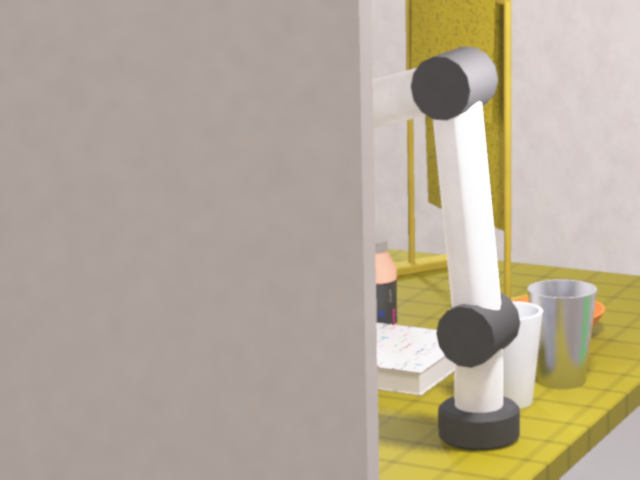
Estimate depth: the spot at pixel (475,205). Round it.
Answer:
About 187 cm
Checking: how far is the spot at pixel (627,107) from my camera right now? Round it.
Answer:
About 459 cm
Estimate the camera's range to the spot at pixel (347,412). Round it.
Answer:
About 149 cm
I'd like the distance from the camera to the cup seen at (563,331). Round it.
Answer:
About 206 cm
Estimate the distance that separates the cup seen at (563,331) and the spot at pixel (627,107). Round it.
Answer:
About 260 cm
